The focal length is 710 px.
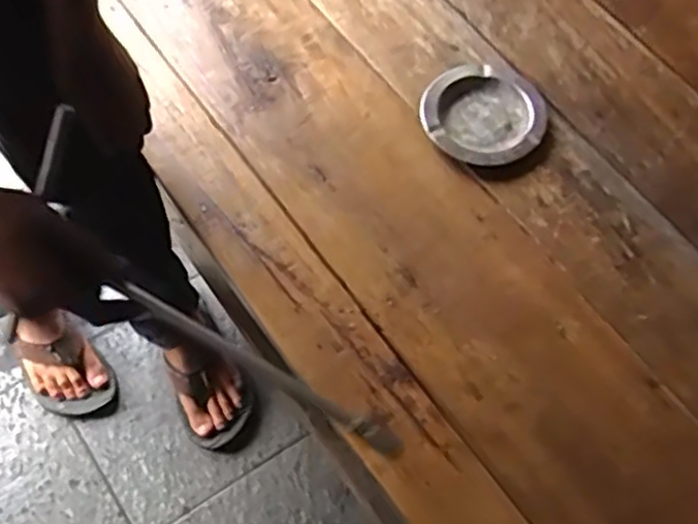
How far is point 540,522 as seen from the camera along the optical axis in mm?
572

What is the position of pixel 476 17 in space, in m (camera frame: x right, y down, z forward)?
(0.125, -0.244, 0.789)

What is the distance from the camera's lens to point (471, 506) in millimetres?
571

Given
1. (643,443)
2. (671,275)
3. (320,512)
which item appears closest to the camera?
(643,443)

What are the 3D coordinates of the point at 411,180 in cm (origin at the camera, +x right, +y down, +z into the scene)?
(5.5, -7.3, 70.5)

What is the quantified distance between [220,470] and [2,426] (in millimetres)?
319

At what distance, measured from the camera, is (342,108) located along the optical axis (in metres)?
0.749

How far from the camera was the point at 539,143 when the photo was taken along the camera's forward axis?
718 mm

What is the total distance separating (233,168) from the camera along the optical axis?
2.323ft

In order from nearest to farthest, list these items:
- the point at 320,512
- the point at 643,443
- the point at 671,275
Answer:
the point at 643,443 < the point at 671,275 < the point at 320,512

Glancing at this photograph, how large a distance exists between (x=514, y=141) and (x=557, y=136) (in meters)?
0.053

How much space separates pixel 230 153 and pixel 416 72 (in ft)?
0.686

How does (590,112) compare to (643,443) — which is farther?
(590,112)

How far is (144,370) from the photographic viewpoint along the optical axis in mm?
987

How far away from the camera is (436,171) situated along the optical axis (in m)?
0.714

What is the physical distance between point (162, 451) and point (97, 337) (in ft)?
0.653

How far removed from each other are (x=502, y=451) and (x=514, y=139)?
300 millimetres

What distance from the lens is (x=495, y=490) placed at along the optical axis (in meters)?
0.582

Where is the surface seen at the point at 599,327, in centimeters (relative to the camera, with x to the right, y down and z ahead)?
(21.6, 6.2, 65.2)

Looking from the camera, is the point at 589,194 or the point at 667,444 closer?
the point at 667,444

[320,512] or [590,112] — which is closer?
[590,112]

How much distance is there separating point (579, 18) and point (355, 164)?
23.1 centimetres

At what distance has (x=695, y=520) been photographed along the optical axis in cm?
57.5
